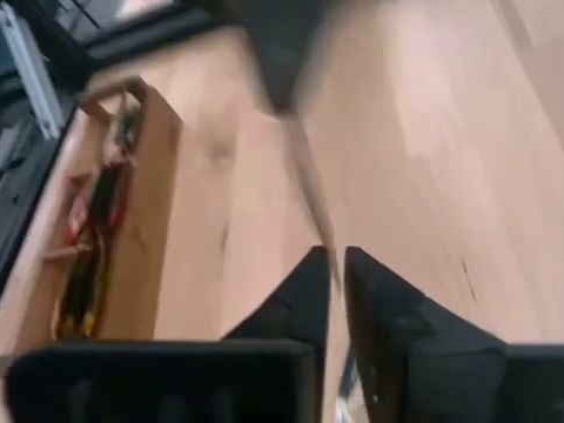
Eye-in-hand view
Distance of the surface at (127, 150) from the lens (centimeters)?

~31.1 centimeters

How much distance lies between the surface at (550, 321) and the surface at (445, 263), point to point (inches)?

~2.3 inches

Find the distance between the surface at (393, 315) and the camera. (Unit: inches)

~2.7 inches

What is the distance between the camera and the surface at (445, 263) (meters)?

~0.227 meters

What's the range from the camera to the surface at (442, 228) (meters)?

~0.238 meters

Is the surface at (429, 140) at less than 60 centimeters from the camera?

yes

